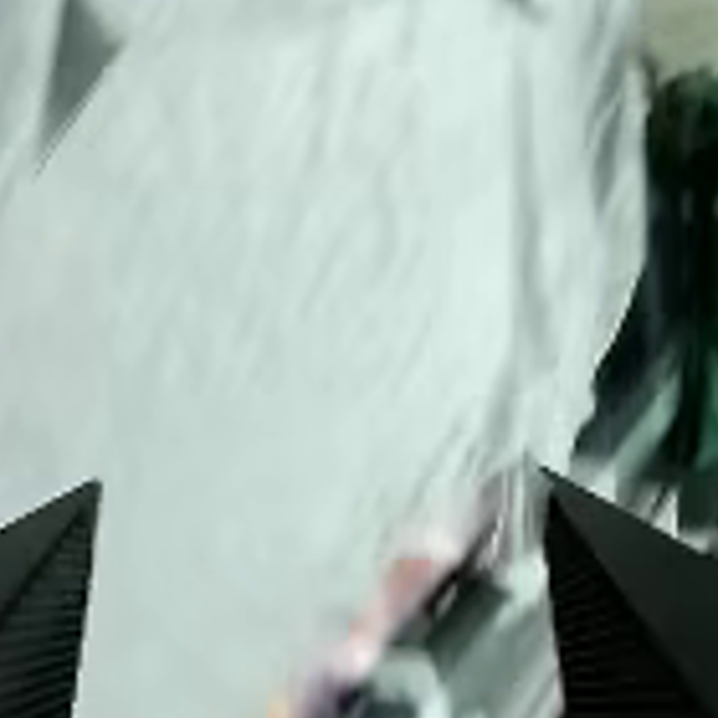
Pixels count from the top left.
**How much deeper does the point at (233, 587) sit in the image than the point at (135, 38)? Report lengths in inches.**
About 4.4 inches.

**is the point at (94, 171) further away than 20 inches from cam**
No.

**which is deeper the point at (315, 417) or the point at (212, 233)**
The point at (315, 417).

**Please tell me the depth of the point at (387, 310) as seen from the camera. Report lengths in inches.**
About 20.0 inches.

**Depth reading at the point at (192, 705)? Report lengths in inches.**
About 17.4 inches.

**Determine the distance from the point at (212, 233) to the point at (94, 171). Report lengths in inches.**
About 2.4 inches.

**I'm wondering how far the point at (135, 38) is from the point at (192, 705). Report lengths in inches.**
About 9.4 inches.

